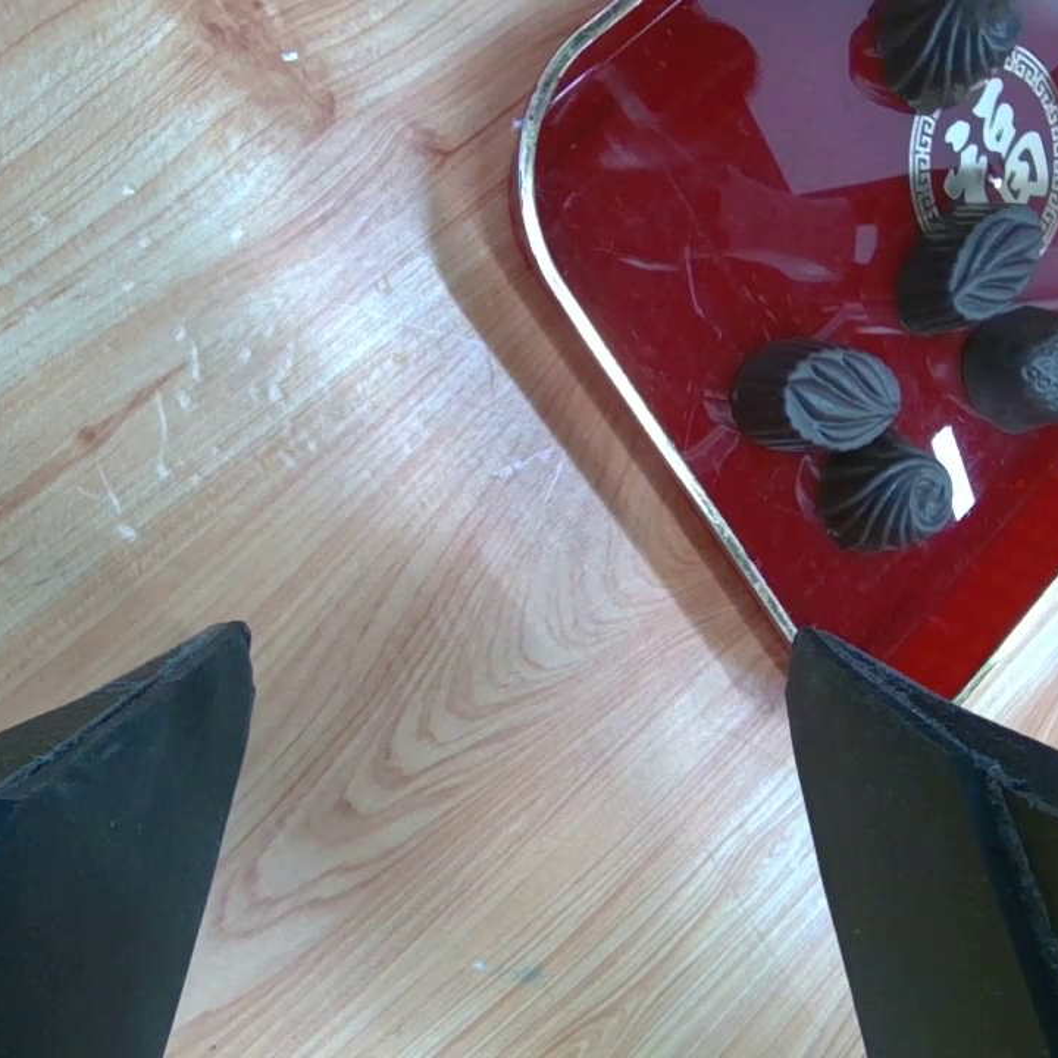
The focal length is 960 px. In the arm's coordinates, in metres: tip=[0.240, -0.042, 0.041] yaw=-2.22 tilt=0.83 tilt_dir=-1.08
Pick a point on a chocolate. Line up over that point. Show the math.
Chocolate: pixel (1035, 362)
Spot straight below the gripper: (438, 611)
Gap right in the image ≈ 0.142 m
Gap up in the image ≈ 0.050 m
Image right, in the arm's axes = (cos(yaw), sin(yaw)) = (cos(-2.22), sin(-2.22)) = (-0.605, -0.797)
Image up, in the arm's axes = (-sin(yaw), cos(yaw)) = (0.797, -0.605)
Move = gap right * image right + gap up * image up = 0.142 * (-0.605, -0.797) + 0.050 * (0.797, -0.605) = (-0.046, -0.143) m
Target = tip + move = (0.240, -0.042) + (-0.046, -0.143) = (0.194, -0.185) m
Distance to move = sqrt((-0.046)^2 + (-0.143)^2) = 0.150 m
Lined up before the move (within 0.02 m)? 0.150 >= 0.02, so no
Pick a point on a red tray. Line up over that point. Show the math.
Red tray: pixel (728, 174)
Spot straight below the gripper: (438, 611)
Gap right in the image ≈ 0.062 m
Gap up in the image ≈ 0.086 m
Image right, in the arm's axes = (cos(yaw), sin(yaw)) = (cos(-2.22), sin(-2.22)) = (-0.605, -0.797)
Image up, in the arm's axes = (-sin(yaw), cos(yaw)) = (0.797, -0.605)
Move = gap right * image right + gap up * image up = 0.062 * (-0.605, -0.797) + 0.086 * (0.797, -0.605) = (0.031, -0.101) m
Target = tip + move = (0.240, -0.042) + (0.031, -0.101) = (0.271, -0.143) m
Distance to move = sqrt(0.031^2 + (-0.101)^2) = 0.106 m
Lined up before the move (within 0.02 m)? 0.106 >= 0.02, so no
